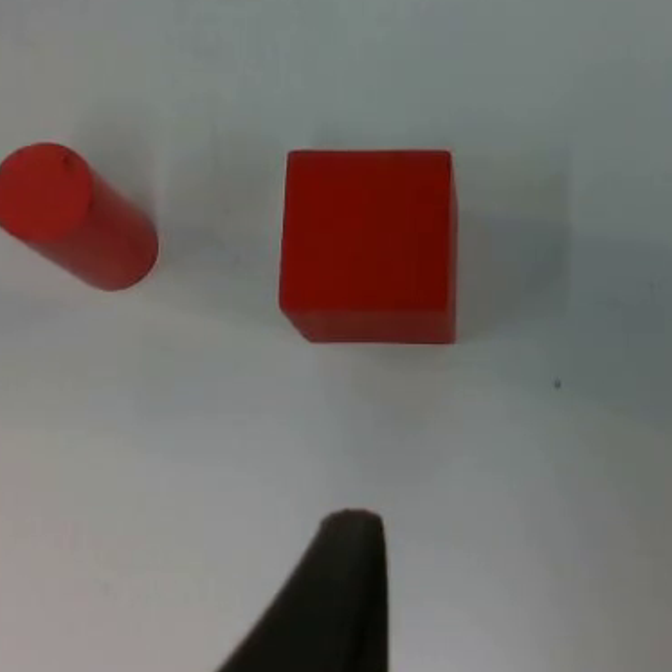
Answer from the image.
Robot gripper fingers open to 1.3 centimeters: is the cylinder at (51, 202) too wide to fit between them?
yes
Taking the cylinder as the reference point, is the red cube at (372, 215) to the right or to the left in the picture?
right
